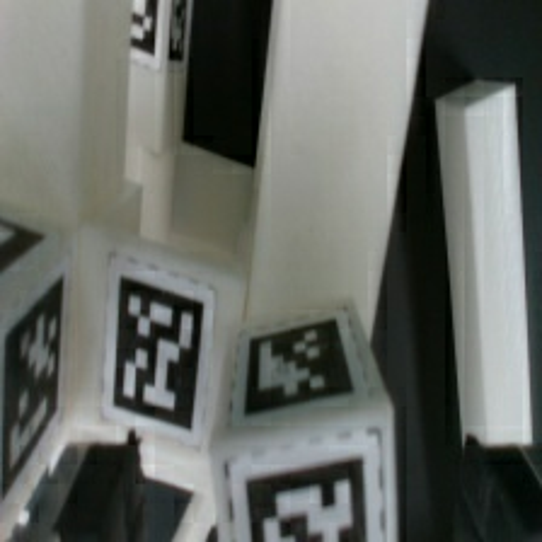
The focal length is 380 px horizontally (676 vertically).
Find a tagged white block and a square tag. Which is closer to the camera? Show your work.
Tagged white block: pixel (477, 122), depth ≈ 15.3 cm
Square tag: pixel (158, 323), depth ≈ 9.3 cm
Comparison: 9.3 < 15.3
Closer to the camera: square tag
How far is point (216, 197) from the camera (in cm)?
18.5
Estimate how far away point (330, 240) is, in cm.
8.9
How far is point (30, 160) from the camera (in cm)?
8.6
